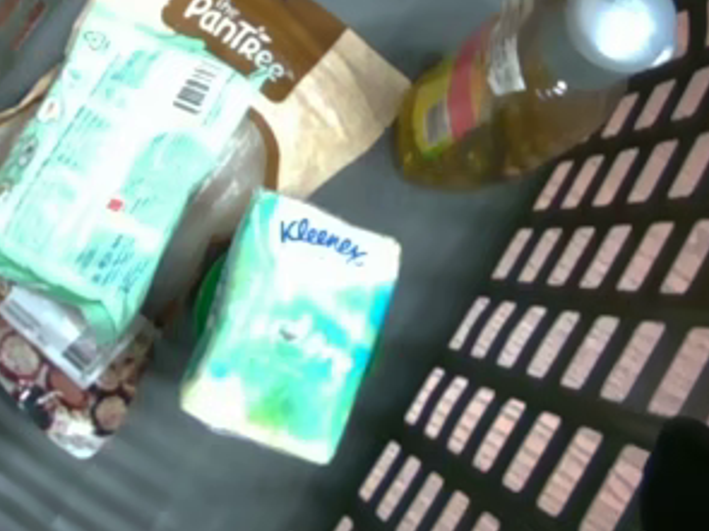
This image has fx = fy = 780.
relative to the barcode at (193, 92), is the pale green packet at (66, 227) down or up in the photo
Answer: Down
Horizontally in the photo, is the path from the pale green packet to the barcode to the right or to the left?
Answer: Right
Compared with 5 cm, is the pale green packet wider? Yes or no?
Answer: Yes
